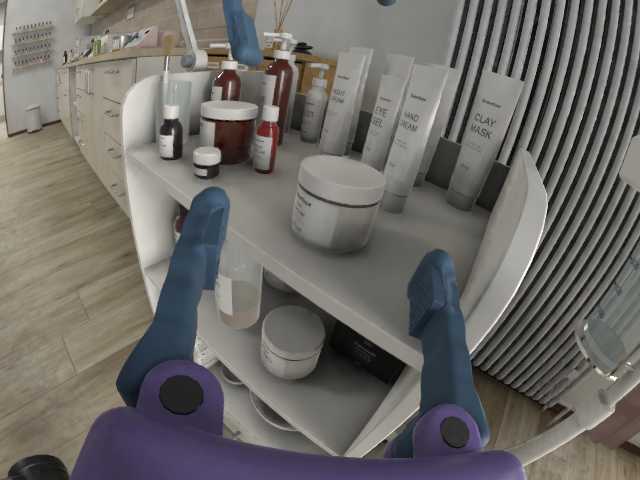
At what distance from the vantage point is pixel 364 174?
0.235 metres

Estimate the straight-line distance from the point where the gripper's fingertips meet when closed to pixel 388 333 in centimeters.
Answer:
8.3

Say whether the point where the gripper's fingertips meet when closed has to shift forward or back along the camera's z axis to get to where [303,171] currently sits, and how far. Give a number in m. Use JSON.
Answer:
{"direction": "forward", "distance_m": 0.085}

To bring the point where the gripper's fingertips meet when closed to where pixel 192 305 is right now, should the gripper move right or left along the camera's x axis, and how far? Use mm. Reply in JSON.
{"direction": "left", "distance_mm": 38}

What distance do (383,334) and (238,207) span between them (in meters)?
0.180

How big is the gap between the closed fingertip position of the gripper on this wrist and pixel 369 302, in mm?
82

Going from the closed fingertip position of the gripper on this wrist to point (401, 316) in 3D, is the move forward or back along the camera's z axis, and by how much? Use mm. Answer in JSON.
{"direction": "forward", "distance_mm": 56}

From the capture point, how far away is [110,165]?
117.3 centimetres

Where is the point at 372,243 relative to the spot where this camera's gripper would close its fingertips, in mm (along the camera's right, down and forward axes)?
(46, 1, 129)

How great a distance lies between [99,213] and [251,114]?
1519 millimetres

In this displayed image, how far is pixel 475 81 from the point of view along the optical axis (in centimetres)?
57.8

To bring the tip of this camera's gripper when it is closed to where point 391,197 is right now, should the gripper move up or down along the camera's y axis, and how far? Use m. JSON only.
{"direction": "up", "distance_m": 0.050}

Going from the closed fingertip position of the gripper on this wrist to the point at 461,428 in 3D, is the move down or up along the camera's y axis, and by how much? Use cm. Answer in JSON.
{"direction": "down", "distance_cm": 4.5}

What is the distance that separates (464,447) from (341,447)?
332 millimetres

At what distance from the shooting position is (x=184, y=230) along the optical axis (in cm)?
9.8

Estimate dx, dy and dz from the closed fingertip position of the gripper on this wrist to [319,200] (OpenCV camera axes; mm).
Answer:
(-3, -32, 82)

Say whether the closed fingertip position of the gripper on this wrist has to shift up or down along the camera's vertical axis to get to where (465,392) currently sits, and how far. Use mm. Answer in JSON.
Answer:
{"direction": "down", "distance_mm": 43}

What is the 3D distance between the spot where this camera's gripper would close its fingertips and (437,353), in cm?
7.1

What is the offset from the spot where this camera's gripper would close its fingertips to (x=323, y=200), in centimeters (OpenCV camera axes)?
(0.0, -3.2, 8.2)

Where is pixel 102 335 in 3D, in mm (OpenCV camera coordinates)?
(-745, 327, 763)
